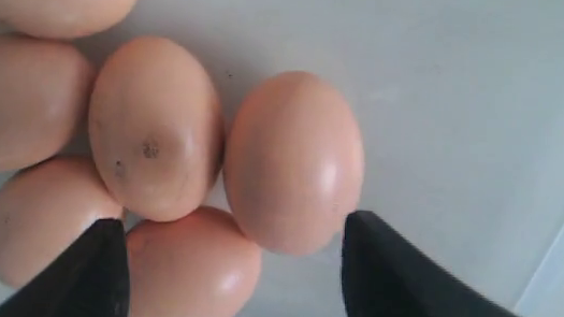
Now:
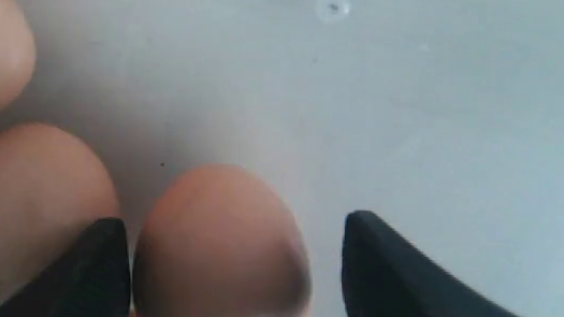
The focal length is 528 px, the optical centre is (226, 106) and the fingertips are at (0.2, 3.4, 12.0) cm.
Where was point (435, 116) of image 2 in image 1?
[454, 30]
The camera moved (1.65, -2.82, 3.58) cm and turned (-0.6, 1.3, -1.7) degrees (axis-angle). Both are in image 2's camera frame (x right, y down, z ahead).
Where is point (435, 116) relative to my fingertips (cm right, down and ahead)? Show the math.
Same point in image 1: (454, 30)
Lens distortion: small
Corrected for the turn = (454, 30) rotated by (0.6, -1.3, 1.7) degrees = (442, 32)
Disparity in y = 32 - 116 = -84 px
Pixels from centre = 32 - 106 = -74 px
Depth = (focal length * move down - pixels from centre * move ahead) / disparity = (528 * (-2.82) - (-74) * 3.58) / (-84) = (-1488.96 - (-264.92)) / (-84) = -1224.04 / (-84) = 14.6 cm
Right of the camera = (x - centre x) * depth / focal length = (435 - 226) * 14.6 / 528 = 5.8 cm
Down from the camera = (y - centre y) * depth / focal length = (116 - 106) * 14.6 / 528 = 0.3 cm
Offset = (right, down, depth) - fingertips = (5.8, 0.3, 14.6) - (0.2, 3.4, 12.0) = (5.6, -3.1, 2.6) cm
If I closed now, would that point be between the fingertips? no
